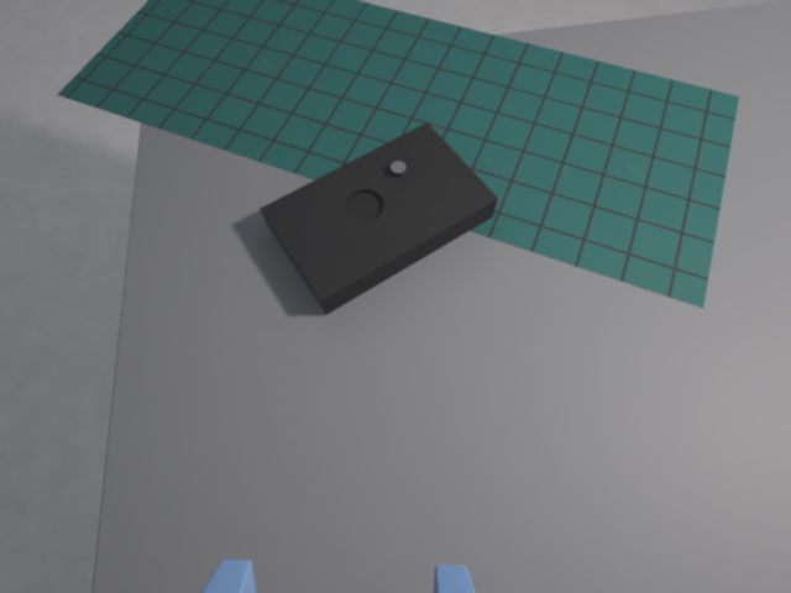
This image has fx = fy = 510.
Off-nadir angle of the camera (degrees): 26
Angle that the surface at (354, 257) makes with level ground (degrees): 0
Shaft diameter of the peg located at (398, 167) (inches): 0.5
